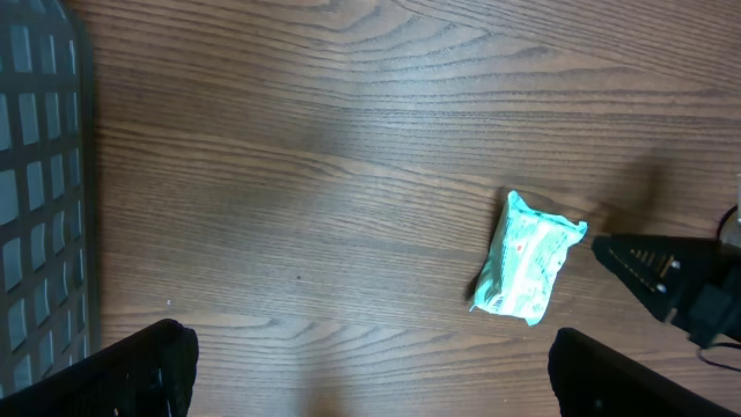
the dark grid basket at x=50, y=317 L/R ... left
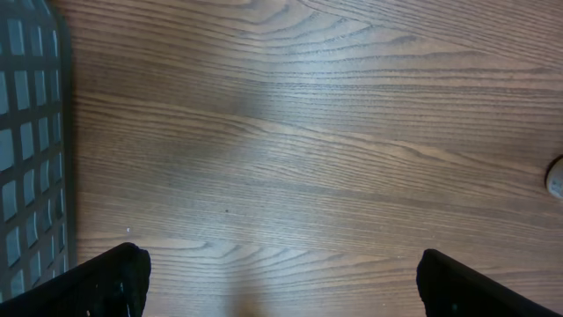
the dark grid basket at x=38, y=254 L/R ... left
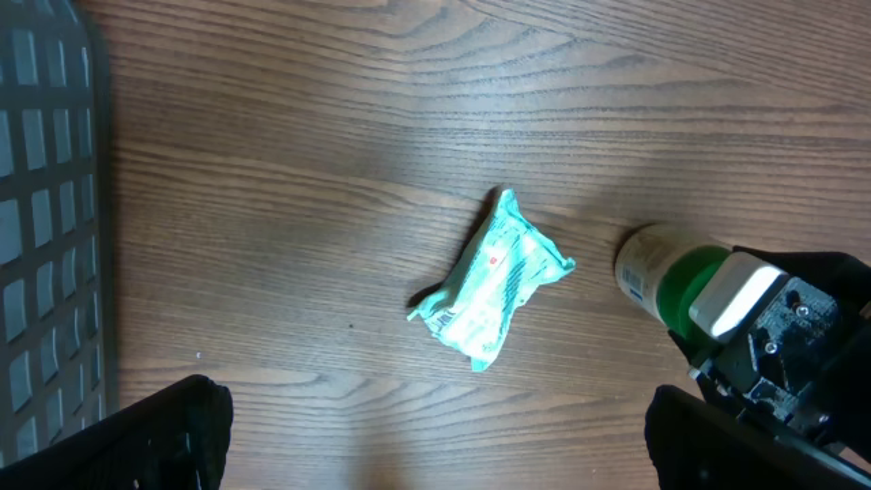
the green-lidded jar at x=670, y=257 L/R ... right
